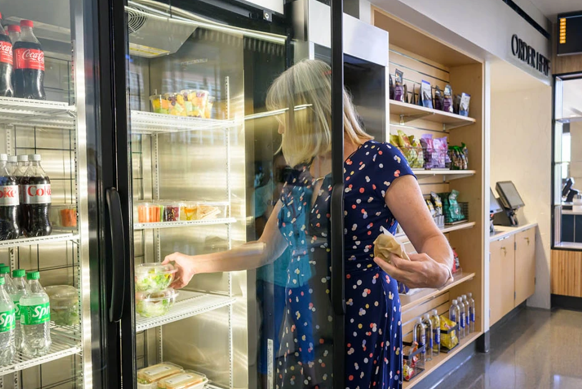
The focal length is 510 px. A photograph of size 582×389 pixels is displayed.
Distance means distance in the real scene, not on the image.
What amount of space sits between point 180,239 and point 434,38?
8.53ft

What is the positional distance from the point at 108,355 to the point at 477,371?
326cm

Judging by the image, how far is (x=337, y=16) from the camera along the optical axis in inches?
58.8

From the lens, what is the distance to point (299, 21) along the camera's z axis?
1614 mm

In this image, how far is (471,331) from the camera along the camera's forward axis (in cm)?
431

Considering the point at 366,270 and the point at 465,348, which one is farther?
the point at 465,348

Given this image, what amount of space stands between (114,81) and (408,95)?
105 inches

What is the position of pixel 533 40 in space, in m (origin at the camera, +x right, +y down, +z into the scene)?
(2.49, -1.58, 5.23)

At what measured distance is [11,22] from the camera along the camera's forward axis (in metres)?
1.61

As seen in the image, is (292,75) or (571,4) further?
(571,4)

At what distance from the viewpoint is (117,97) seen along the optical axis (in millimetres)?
1485

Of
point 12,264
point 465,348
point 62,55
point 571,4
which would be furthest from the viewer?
point 571,4

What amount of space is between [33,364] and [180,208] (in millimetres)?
643

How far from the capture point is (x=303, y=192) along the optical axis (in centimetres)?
164

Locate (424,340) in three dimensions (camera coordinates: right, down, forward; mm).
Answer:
(951, 1037, 3600)

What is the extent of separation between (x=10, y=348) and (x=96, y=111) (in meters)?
0.80

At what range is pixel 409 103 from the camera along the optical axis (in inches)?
142

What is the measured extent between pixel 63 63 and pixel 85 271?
0.65 m

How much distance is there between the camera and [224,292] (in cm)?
182

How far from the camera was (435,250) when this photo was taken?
146 centimetres

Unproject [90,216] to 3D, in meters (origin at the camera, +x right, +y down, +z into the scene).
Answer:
(-0.60, 0.06, 1.54)

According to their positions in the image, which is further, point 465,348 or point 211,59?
point 465,348

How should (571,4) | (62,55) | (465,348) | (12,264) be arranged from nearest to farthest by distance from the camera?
(62,55), (12,264), (465,348), (571,4)
